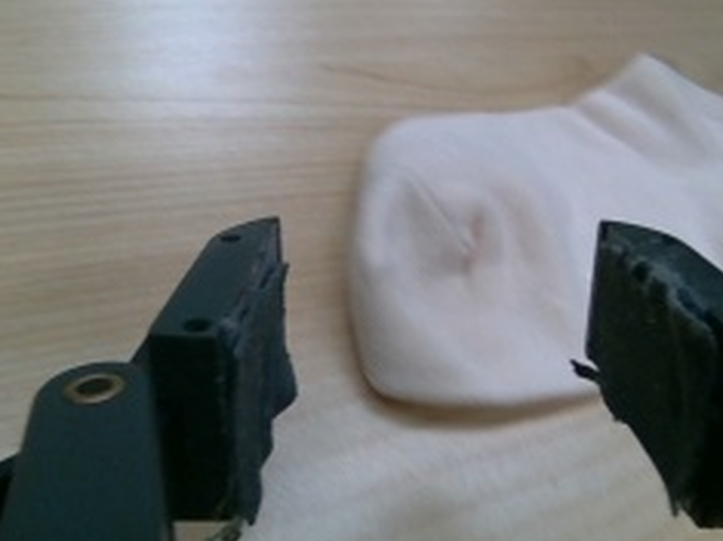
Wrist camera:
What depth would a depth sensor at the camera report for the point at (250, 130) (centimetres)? 16.7
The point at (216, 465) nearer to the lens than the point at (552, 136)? yes
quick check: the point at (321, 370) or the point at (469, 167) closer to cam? point at (321, 370)
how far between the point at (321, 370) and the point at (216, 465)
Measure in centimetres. 5.5
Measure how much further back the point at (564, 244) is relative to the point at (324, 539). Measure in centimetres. 5.8
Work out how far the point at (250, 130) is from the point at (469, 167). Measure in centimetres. 5.9
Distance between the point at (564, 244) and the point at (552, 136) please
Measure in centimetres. 4.3
